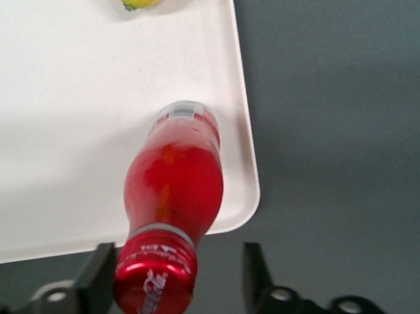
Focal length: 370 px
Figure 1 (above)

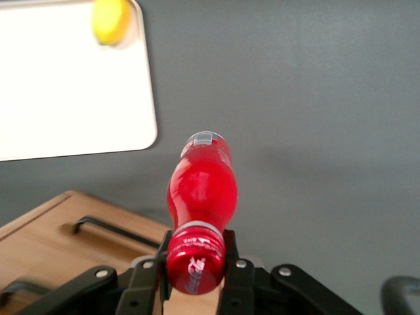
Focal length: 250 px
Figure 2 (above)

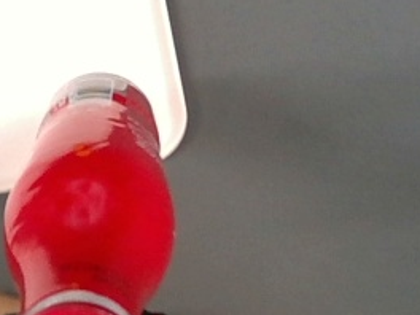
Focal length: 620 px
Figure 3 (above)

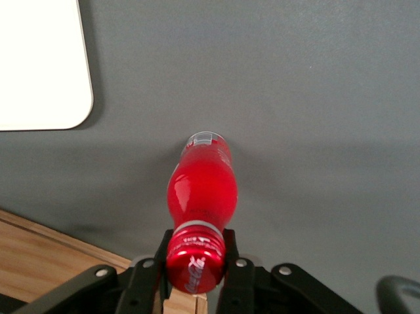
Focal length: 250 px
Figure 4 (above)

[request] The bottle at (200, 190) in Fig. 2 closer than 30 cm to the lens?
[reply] yep
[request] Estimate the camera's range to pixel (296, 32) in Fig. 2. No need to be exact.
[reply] 45 cm
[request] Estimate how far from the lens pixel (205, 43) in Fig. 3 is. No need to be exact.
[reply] 41 cm
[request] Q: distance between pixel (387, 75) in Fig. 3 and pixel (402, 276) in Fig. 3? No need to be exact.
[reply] 15 cm
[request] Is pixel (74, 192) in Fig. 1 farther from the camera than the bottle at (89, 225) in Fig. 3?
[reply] yep
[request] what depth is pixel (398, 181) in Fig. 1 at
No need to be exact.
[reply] 32 cm
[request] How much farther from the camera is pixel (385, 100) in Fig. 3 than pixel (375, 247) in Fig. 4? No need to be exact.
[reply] 11 cm
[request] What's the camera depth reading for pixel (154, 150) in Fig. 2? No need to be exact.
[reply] 49 cm
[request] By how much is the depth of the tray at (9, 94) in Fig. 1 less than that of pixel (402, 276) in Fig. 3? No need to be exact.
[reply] 19 cm
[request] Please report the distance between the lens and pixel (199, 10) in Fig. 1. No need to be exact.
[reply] 27 cm
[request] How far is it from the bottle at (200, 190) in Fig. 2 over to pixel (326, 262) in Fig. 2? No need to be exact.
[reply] 51 cm
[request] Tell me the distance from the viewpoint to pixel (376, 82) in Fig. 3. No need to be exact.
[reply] 43 cm
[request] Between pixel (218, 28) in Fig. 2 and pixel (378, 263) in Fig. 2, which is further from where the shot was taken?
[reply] pixel (378, 263) in Fig. 2
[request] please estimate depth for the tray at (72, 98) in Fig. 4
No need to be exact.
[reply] 26 cm
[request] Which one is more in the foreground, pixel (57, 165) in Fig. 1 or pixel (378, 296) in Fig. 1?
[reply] pixel (57, 165) in Fig. 1
